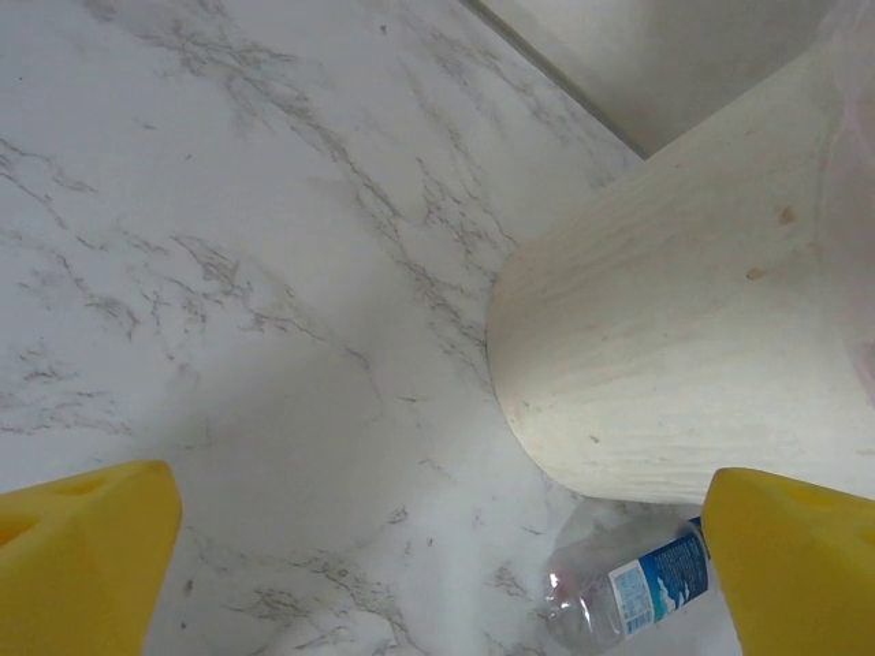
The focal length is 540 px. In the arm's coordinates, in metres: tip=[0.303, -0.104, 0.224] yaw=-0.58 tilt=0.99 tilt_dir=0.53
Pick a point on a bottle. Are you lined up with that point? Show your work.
Bottle: at (615, 581)
Going straight down, the gripper lands at: (200, 499)
Offset right in the picture ~ 0.237 m
Offset up in the picture ~ -0.043 m
Picture right, in the arm's axes = (cos(yaw), sin(yaw)) = (cos(-0.58), sin(-0.58)) = (0.836, -0.548)
Picture up, in the arm's axes = (-sin(yaw), cos(yaw)) = (0.548, 0.836)
Move = offset right * picture right + offset up * picture up = 0.237 * (0.836, -0.548) + (-0.043) * (0.548, 0.836) = (0.175, -0.166) m
Target = tip + move = (0.303, -0.104) + (0.175, -0.166) = (0.478, -0.270) m
Length of the move = sqrt(0.175**2 + (-0.166)**2) = 0.241 m
Lined up (within 0.02 m)? 0.241 >= 0.02, so no
